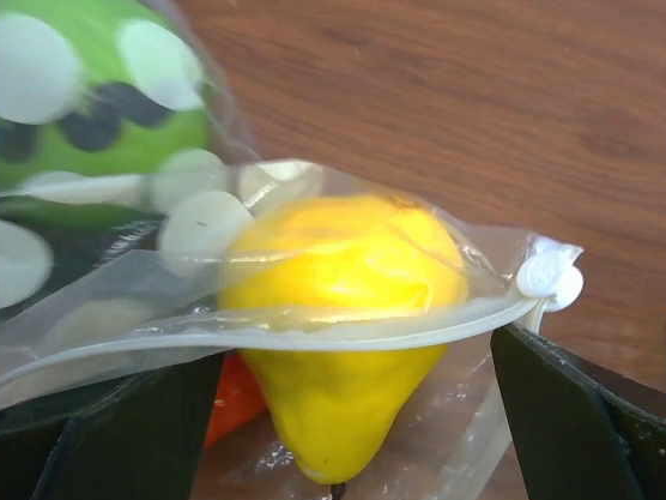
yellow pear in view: yes
